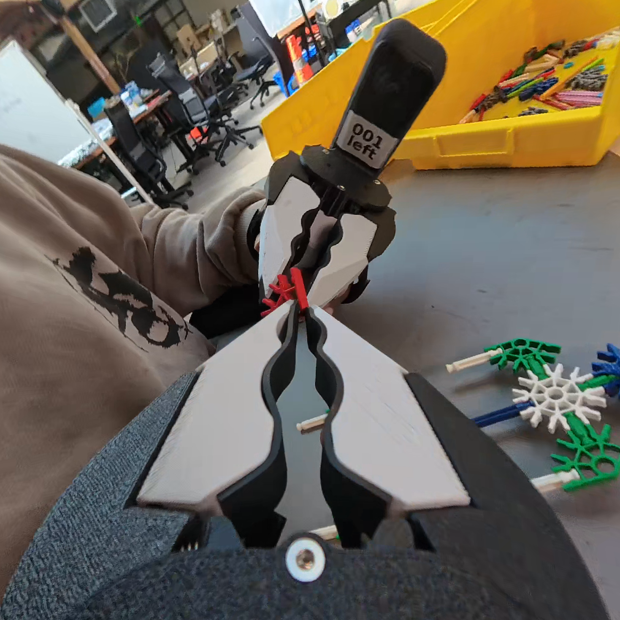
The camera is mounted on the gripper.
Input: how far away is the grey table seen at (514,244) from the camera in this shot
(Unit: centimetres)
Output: ~28.1 cm
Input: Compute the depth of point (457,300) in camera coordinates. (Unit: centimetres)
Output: ~26.7 cm
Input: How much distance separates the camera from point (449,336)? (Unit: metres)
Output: ~0.248 m
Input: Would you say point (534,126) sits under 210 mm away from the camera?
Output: no
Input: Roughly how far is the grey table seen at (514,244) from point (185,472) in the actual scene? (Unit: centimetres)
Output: ~29.9 cm
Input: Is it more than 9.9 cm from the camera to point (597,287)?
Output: yes
